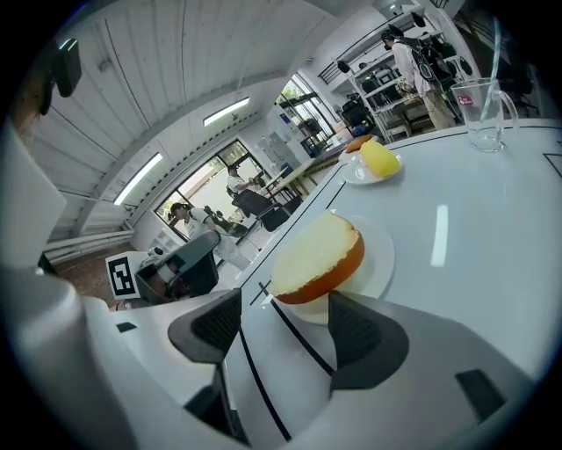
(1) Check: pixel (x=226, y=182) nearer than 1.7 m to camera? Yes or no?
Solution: No.
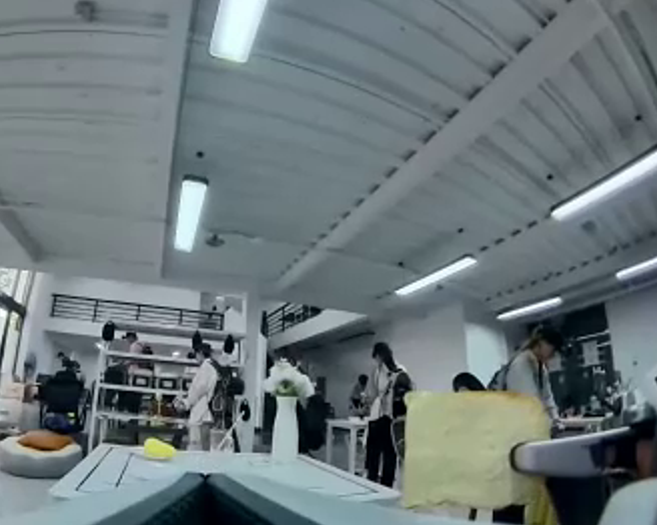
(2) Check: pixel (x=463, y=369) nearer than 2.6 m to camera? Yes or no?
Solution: No.
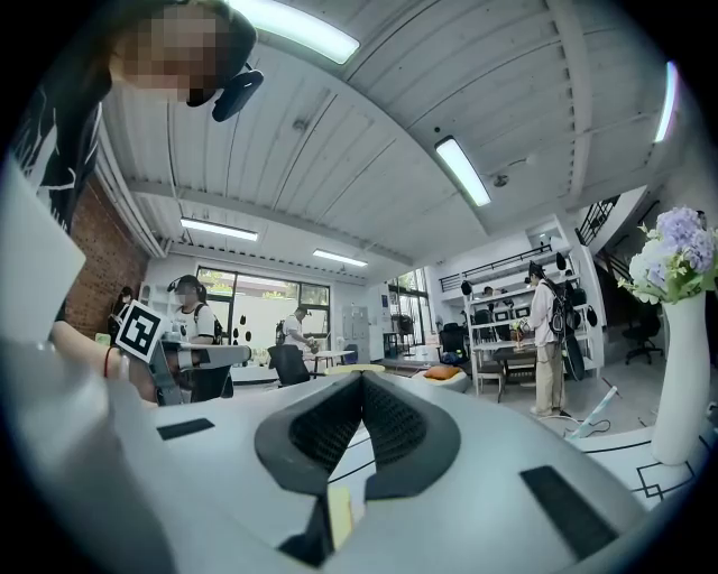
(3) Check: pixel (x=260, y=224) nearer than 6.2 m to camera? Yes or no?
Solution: Yes.
